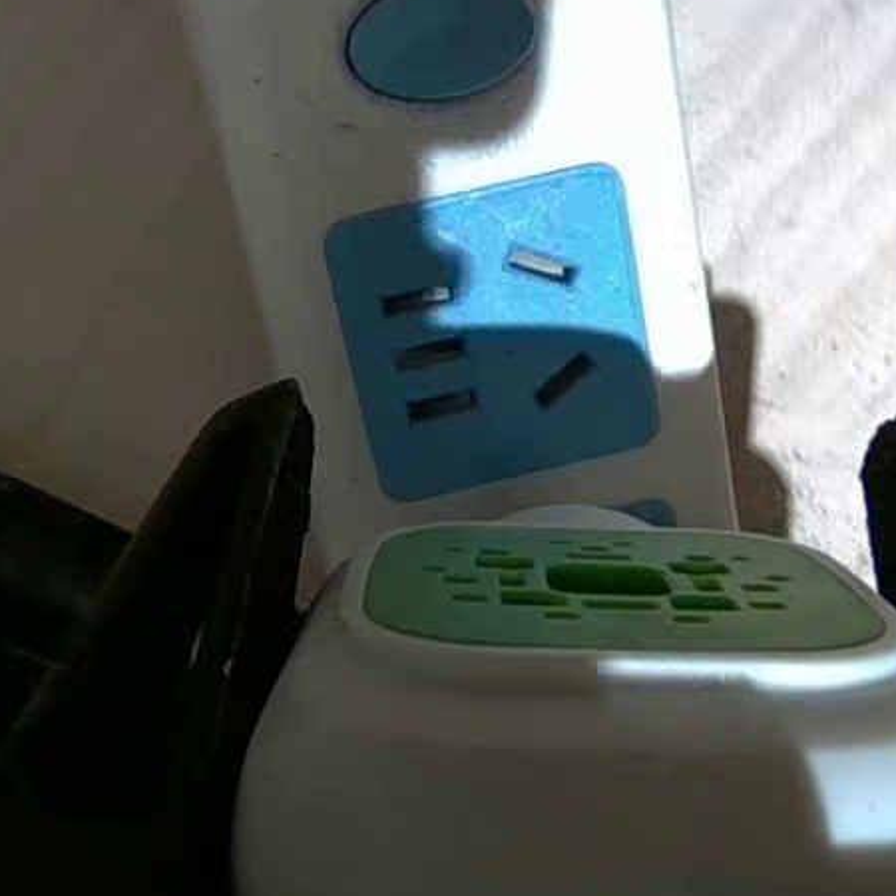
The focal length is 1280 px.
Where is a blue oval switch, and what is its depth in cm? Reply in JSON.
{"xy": [441, 36], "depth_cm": 13.7}
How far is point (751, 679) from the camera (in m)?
0.075
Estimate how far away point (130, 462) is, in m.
0.204
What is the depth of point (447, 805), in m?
0.069
